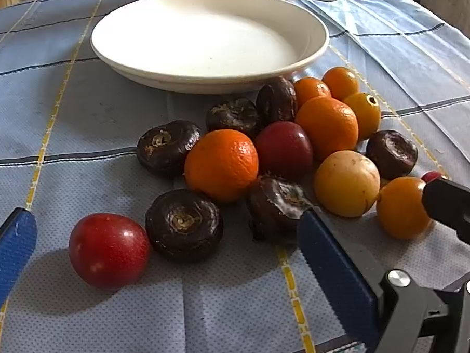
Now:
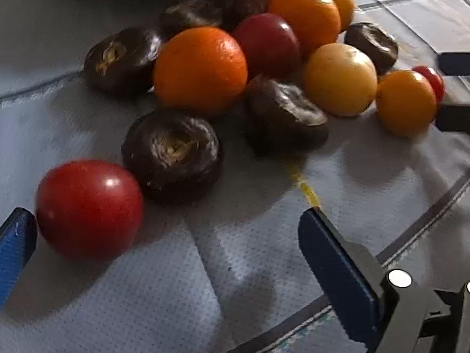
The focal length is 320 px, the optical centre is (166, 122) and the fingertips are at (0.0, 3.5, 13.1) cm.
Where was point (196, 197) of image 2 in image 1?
[195, 260]
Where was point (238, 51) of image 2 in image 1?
[251, 153]
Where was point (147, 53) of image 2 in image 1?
[185, 144]
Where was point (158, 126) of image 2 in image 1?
[176, 201]
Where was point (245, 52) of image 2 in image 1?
[260, 154]
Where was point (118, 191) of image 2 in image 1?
[129, 240]
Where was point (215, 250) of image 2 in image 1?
[196, 303]
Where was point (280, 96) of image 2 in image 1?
[274, 193]
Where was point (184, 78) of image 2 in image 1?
[204, 169]
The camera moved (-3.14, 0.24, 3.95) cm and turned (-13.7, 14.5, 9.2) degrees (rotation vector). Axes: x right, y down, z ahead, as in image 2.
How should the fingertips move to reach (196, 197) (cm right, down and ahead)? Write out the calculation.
Match in image 1: (195, 260)
Lens distortion: noticeable, but triangulation still works here
Without the rotation = (195, 260) rotated by (13.7, -14.5, -9.2) degrees = (129, 177)
Parallax in x = 129 - 196 = -67 px
Pixels from centre = 129 - 166 = -37 px
Depth = (focal length * move right - pixels from centre * move ahead) / parallax = (320 * (-3.14) - (-37) * 3.95) / (-67) = (-1004.8 - (-146.15)) / (-67) = -858.65 / (-67) = 12.8 cm
Right of the camera = (x - centre x) * depth / focal length = (196 - 166) * 12.8 / 320 = 1.2 cm
Down from the camera = (y - centre y) * depth / focal length = (197 - 122) * 12.8 / 320 = 3.0 cm
From the fingertips = (right, down, depth) - fingertips = (1.2, 3.0, 12.8) - (0.0, 3.5, 13.1) = (1.2, -0.5, -0.3) cm
Would the fingertips close on that exact spot? yes
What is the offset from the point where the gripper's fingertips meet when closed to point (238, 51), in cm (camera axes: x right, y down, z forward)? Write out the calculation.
Match in image 1: (251, 153)
Lens distortion: small
Without the rotation = (251, 153) rotated by (13.7, -14.5, -9.2) degrees = (166, 69)
Parallax in x = 166 - 238 = -72 px
Pixels from centre = 166 - 166 = 0 px
Depth = (focal length * move right - pixels from centre * move ahead) / parallax = (320 * (-3.14) - 0 * 3.95) / (-72) = (-1004.8 - 0) / (-72) = -1004.8 / (-72) = 14.0 cm
Right of the camera = (x - centre x) * depth / focal length = (238 - 166) * 14.0 / 320 = 3.1 cm
Down from the camera = (y - centre y) * depth / focal length = (51 - 122) * 14.0 / 320 = -3.1 cm
From the fingertips = (right, down, depth) - fingertips = (3.1, -3.1, 14.0) - (0.0, 3.5, 13.1) = (3.1, -6.6, 0.9) cm
Would the fingertips close on that exact spot? no
